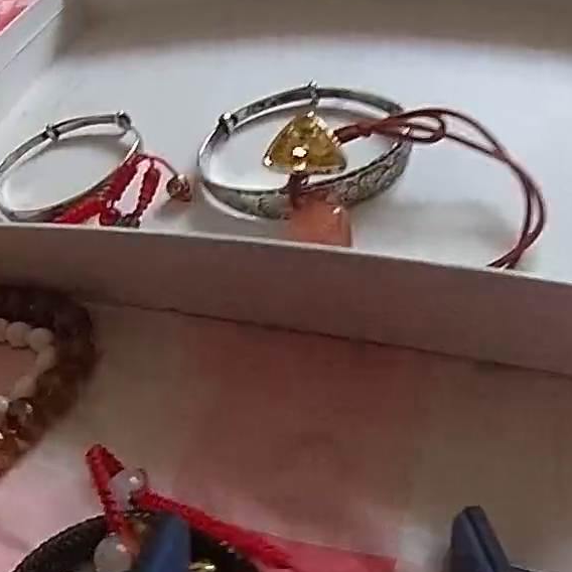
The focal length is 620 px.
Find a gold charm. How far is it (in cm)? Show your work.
Pixel: (303, 151)
Edges: (270, 144), (339, 142)
Apparent span = √((339 − 270)² + (144 − 142)²) = 69 px
Actual span ≈ 1.9 cm
Distance = focal length × actual span ÷ apparent span = 620 × 1.9 ÷ 69 = 17.1 cm
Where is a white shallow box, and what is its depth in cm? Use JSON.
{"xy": [571, 46], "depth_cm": 20.2}
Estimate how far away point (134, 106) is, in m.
0.228
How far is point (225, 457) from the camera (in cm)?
14.5
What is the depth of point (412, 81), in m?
0.204
